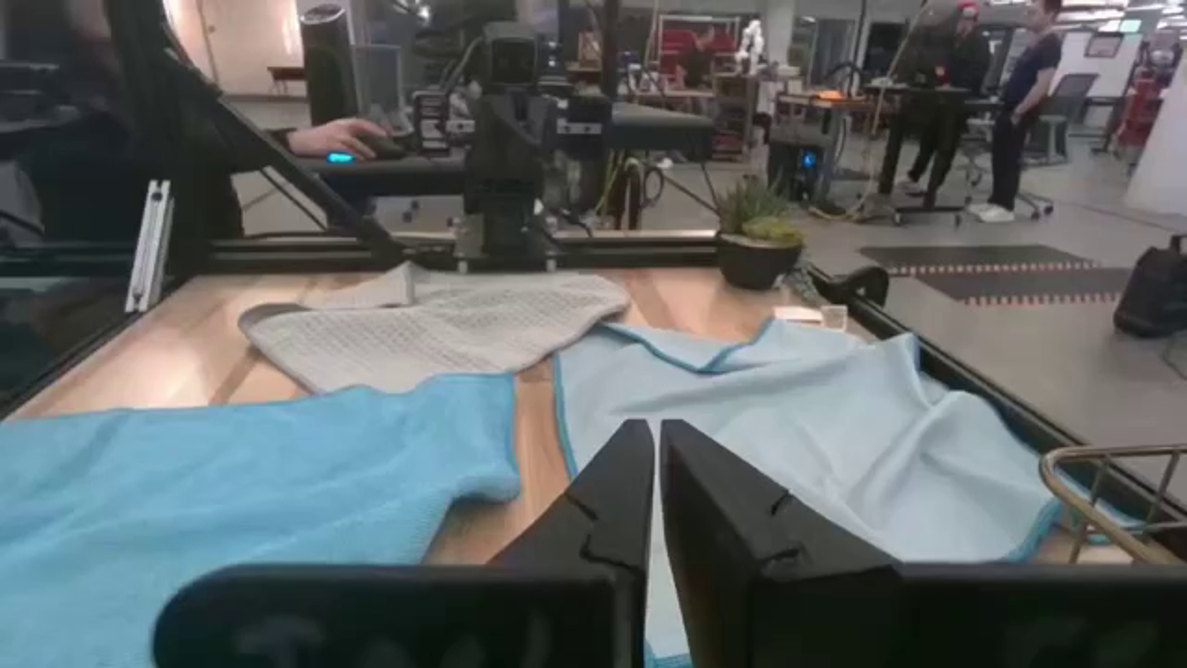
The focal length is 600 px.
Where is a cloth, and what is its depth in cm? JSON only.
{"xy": [421, 323], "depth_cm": 55.0}
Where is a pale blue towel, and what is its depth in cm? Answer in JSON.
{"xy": [893, 451], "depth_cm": 41.5}
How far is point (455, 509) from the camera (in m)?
0.348
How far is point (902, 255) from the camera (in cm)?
387.2
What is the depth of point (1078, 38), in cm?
477.3
